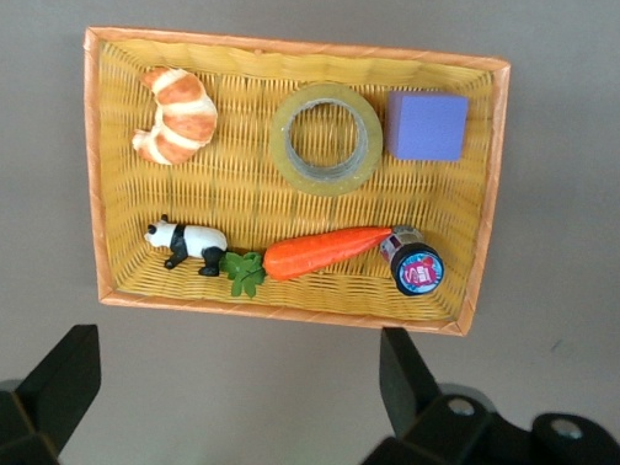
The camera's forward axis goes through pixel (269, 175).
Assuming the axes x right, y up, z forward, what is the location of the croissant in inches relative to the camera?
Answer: (-3.2, 2.0, 18.3)
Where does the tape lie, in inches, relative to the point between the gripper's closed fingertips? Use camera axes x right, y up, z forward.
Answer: (2.9, 2.2, 12.3)
